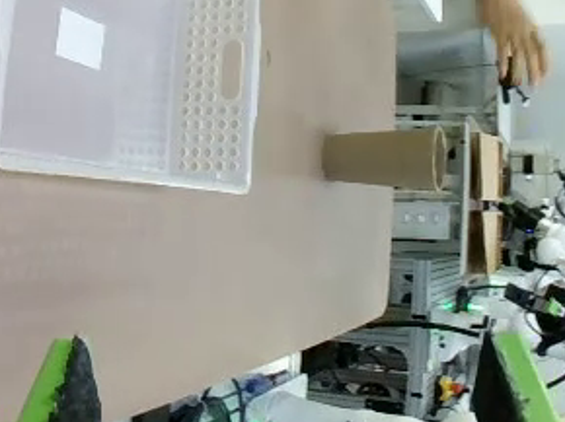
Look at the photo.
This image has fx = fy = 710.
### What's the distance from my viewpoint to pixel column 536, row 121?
389.6 centimetres

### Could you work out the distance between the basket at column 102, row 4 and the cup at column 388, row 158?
53.1 centimetres

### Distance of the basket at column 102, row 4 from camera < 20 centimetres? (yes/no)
no

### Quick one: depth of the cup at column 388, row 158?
95.1 centimetres

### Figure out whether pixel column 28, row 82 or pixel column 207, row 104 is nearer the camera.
pixel column 28, row 82

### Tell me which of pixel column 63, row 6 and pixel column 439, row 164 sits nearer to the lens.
pixel column 63, row 6

